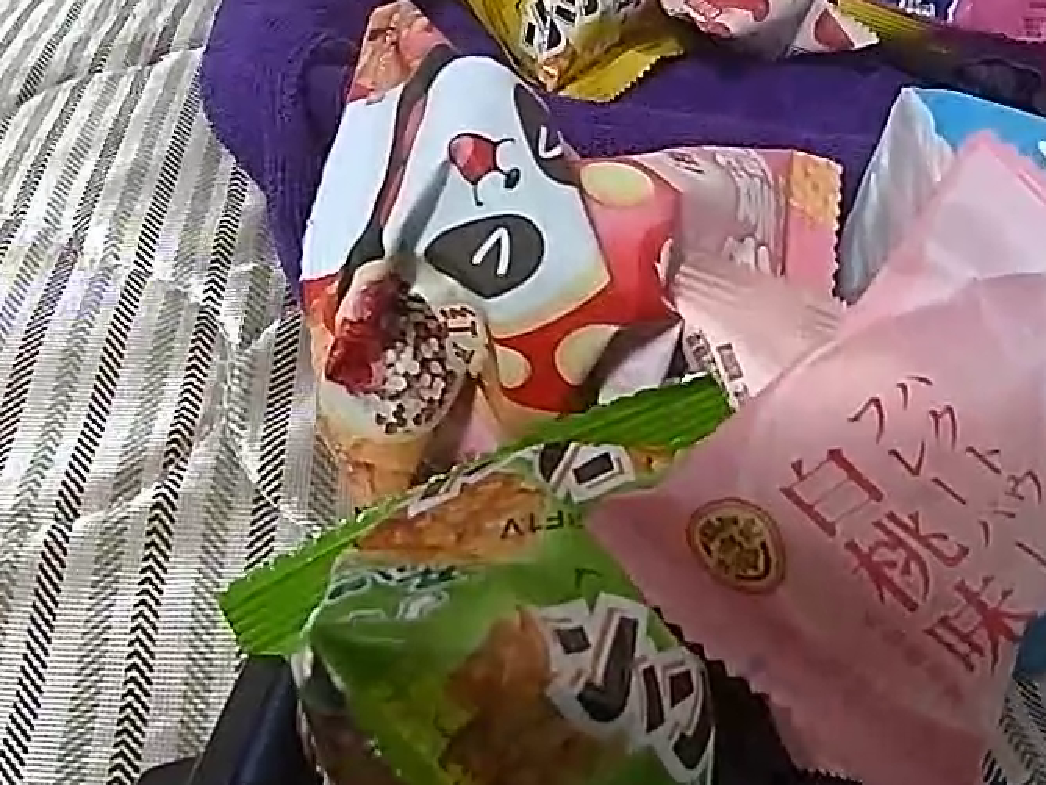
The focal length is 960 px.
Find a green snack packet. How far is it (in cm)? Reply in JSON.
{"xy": [504, 713], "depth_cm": 8.2}
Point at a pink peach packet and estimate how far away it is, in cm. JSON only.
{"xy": [1007, 424], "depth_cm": 8.4}
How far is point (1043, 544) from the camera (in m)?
0.082
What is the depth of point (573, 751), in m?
0.081
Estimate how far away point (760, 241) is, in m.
0.129
